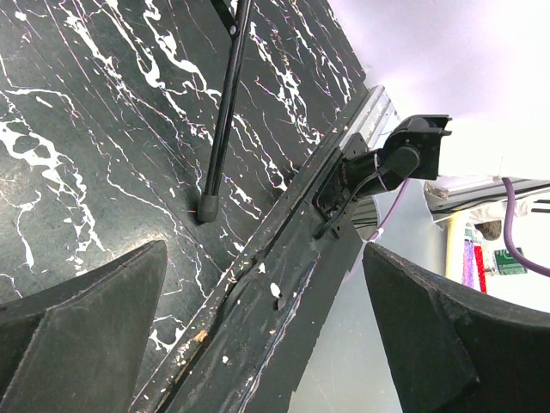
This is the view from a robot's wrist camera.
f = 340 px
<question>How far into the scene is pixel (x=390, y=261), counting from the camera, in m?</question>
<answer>0.119 metres.</answer>
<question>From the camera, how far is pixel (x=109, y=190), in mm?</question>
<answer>260 millimetres.</answer>
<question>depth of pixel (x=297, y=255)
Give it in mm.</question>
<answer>404 millimetres.</answer>
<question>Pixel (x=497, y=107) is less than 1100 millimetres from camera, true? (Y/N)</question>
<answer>Y.</answer>
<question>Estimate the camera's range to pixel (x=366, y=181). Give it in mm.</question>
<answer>463 millimetres.</answer>
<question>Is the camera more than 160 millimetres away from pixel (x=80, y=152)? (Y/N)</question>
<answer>Y.</answer>
